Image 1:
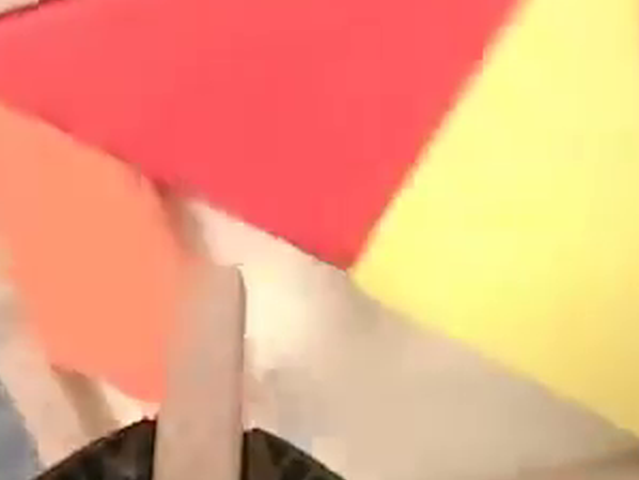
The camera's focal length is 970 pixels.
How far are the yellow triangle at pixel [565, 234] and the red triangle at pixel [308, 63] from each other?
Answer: 2 inches
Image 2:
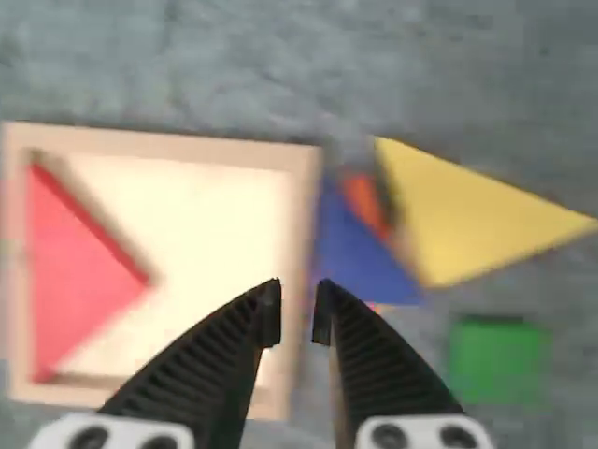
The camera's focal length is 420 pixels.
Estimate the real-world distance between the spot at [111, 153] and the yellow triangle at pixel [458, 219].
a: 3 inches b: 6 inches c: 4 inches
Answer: b: 6 inches
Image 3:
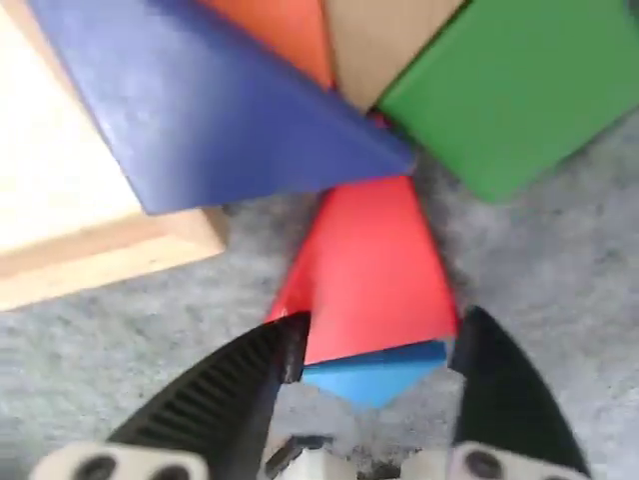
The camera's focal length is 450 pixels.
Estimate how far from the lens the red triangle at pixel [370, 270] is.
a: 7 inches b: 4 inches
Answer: b: 4 inches
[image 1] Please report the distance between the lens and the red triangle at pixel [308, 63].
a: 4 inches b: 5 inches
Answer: b: 5 inches
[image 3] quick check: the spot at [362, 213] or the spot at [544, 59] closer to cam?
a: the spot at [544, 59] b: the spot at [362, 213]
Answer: a: the spot at [544, 59]
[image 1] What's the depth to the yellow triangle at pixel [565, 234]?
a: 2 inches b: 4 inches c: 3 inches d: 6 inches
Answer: d: 6 inches
